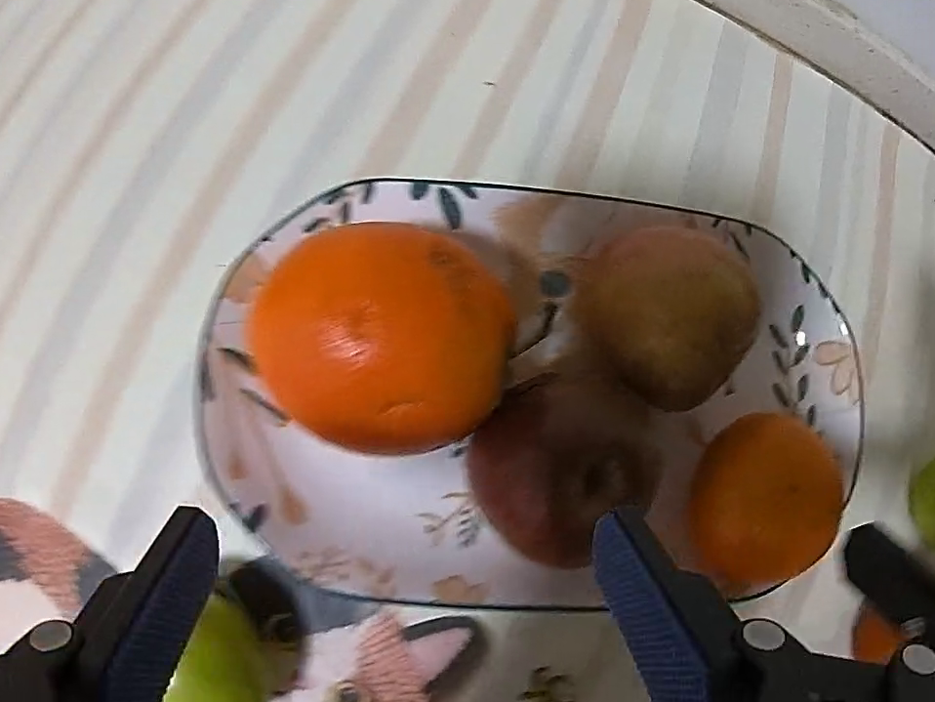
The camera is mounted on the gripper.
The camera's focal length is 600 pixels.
### Name the side of the small orange near (379, 334) where the green apple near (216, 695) isn't, left or right.
right

### From the camera, which is not to the left of the other, the green apple or the small orange near (379, 334)?
the small orange

